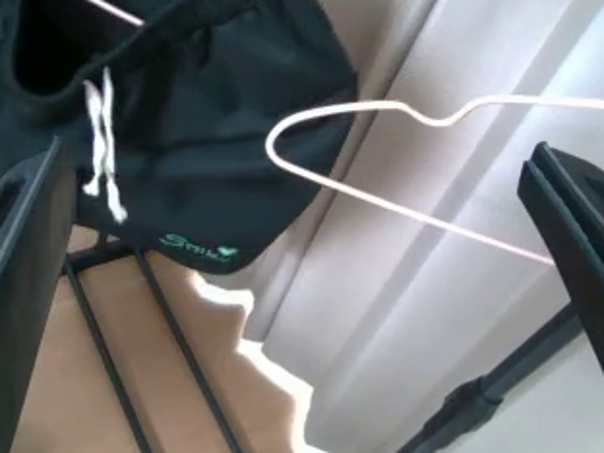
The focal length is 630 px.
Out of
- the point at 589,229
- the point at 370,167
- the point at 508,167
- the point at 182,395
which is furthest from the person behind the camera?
the point at 182,395

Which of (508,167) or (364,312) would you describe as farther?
(364,312)

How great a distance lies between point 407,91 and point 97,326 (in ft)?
2.823

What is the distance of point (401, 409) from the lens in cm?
112.8

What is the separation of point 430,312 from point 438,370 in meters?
0.111

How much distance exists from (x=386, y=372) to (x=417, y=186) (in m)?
0.359

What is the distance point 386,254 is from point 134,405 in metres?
0.620

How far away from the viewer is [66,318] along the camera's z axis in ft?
4.393

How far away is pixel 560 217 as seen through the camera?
0.160 meters

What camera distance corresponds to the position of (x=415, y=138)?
35.56 inches

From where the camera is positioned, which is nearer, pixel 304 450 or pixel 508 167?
pixel 508 167

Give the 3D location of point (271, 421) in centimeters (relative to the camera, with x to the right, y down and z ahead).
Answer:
(-6.5, 41.2, 134.6)

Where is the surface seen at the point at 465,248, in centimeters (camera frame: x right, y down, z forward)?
(21.9, 3.0, 86.4)

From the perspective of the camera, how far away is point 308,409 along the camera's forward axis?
136.3 centimetres

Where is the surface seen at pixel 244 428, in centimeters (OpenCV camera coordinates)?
(-12.0, 42.0, 131.7)

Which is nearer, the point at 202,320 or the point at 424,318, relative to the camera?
the point at 424,318

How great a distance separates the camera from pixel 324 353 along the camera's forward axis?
130.6cm

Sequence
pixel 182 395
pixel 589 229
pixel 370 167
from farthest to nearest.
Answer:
1. pixel 182 395
2. pixel 370 167
3. pixel 589 229

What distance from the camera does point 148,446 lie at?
1225mm

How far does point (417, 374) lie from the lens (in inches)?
41.52

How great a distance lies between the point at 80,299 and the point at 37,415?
0.275 metres

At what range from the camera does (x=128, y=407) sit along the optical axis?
125.9cm

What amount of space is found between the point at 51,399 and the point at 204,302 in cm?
40.4
